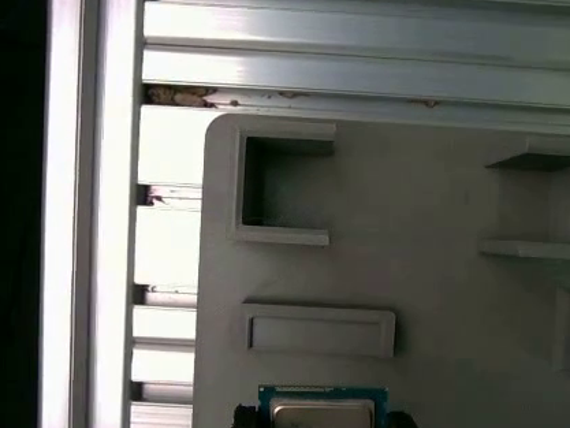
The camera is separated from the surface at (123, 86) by 22.0 centimeters.
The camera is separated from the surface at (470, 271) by 20.7 centimeters.
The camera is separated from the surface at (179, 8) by 22.0 centimeters.
